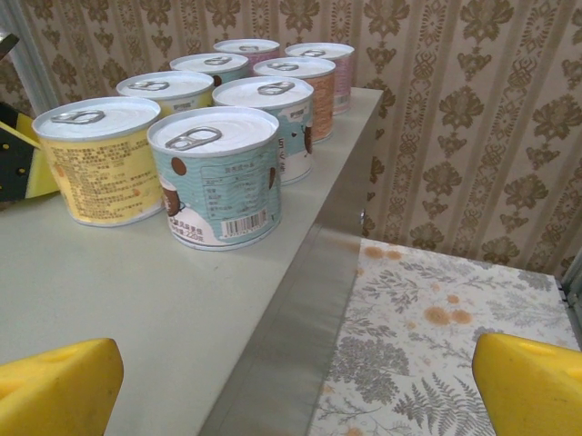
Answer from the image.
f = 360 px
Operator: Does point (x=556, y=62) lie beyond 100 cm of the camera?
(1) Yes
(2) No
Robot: (2) No
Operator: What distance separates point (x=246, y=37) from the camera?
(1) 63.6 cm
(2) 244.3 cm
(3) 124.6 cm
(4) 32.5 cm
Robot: (1) 63.6 cm
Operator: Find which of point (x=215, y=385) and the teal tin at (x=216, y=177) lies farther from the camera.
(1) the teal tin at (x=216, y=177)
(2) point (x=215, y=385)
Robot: (1) the teal tin at (x=216, y=177)
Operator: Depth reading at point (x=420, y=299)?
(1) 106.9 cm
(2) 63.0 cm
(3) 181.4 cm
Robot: (2) 63.0 cm
